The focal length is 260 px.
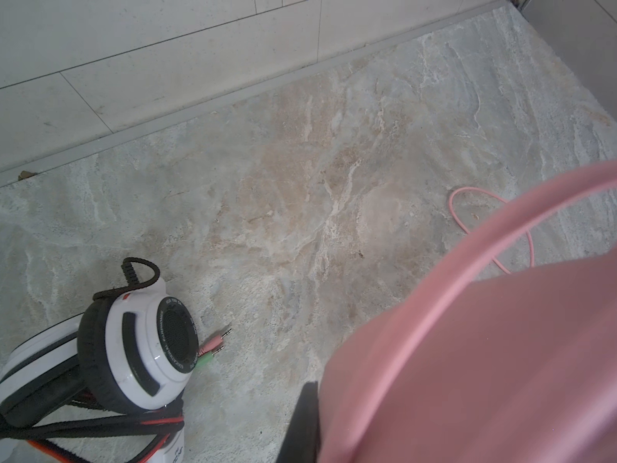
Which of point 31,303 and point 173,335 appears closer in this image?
point 173,335

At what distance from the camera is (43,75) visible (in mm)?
303

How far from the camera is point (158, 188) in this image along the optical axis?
1.129 ft

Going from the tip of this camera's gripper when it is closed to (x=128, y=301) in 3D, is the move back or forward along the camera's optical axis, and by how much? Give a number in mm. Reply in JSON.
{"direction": "forward", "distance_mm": 123}

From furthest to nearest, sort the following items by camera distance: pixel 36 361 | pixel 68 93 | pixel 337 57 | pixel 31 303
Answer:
pixel 337 57 > pixel 68 93 > pixel 31 303 > pixel 36 361

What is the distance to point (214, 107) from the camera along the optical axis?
1.281ft

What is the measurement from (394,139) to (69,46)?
396 millimetres

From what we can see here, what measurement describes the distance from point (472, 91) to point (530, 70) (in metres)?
0.13

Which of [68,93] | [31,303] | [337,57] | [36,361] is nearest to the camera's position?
[36,361]

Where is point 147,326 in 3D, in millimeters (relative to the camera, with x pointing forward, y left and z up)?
(206, 127, -71)

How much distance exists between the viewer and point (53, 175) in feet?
1.12

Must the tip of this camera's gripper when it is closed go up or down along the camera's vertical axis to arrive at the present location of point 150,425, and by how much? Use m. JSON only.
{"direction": "down", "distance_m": 0.093}

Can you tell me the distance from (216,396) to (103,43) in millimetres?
382

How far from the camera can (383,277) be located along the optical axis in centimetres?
32.2

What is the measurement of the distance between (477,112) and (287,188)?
0.33m

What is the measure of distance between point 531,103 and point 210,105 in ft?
1.70

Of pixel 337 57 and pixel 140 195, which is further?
pixel 337 57

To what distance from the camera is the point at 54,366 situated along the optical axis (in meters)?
0.19

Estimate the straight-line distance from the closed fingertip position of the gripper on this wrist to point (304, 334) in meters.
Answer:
0.21

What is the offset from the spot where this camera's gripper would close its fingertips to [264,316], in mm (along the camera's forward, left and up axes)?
(209, 54, -38)

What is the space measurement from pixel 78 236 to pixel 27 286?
0.07 metres

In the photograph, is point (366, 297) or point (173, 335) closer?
point (173, 335)

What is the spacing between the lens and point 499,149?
1.304ft

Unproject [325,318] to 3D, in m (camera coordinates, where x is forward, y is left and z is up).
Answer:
(0.302, -0.020, -0.098)

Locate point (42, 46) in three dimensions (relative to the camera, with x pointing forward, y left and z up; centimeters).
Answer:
(28.5, 26.9, 17.6)

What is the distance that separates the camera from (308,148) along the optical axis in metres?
0.38

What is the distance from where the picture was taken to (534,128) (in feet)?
1.36
